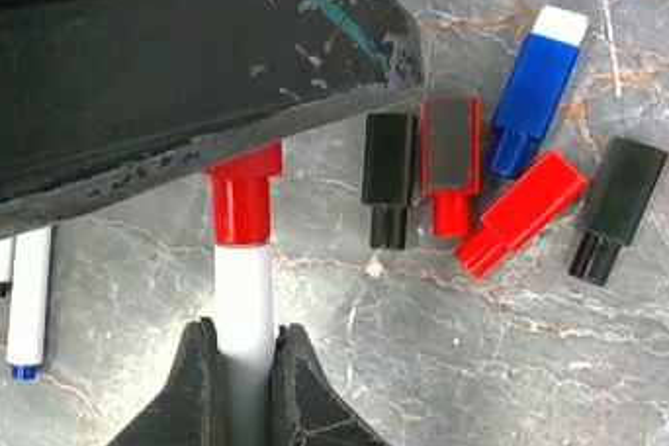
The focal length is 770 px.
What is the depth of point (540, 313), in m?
0.187
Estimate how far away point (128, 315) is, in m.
0.217
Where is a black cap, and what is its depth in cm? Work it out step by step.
Pixel: (630, 167)
Edges: (584, 280), (641, 142)
Span in the image = √((641 − 584)² + (280 − 142)²) = 149 px
True span ≈ 3.3 cm
Distance from the camera = focal length × true span ÷ span in the image = 770 × 3.3 ÷ 149 = 17.1 cm
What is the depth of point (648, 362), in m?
0.181
